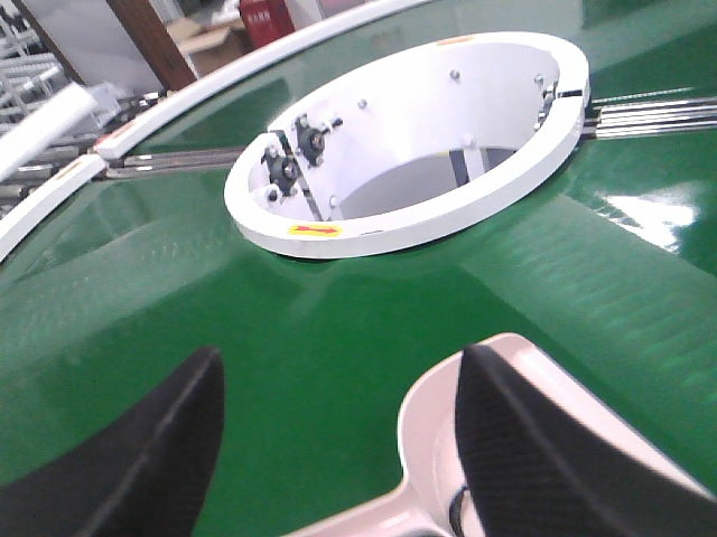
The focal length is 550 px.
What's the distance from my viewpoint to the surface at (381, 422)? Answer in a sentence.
That's 48.7 centimetres.

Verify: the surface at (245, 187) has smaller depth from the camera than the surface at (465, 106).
Yes

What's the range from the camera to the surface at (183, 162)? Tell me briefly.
Maybe 118.6 centimetres.

